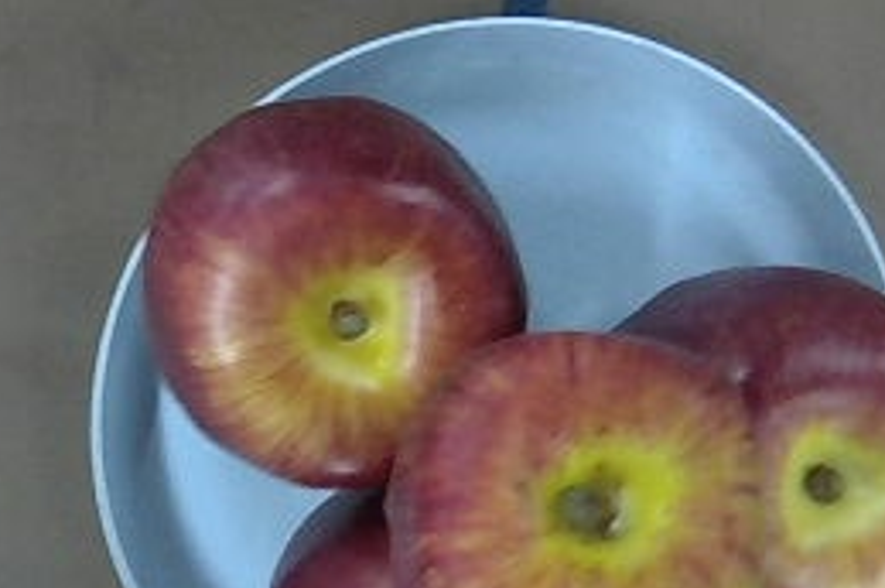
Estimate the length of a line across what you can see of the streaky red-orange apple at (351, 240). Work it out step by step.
Real size ≈ 7.2 cm
Edge pixels: (192, 420), (442, 139)
Size in pixels = √((442 - 192)² + (420 - 139)²) = 376 px
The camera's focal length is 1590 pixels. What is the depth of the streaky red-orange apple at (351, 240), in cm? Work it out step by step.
Distance from the camera = focal length × real size / size in pixels = 1590 × 7.2 / 376 = 30.4 cm
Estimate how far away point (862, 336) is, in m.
0.30
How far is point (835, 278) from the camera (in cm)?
31.9
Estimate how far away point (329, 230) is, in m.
0.29
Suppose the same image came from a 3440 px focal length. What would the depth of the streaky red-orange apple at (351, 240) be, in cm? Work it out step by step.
Distance from the camera = focal length × real size / size in pixels = 3440 × 7.2 / 376 = 65.9 cm
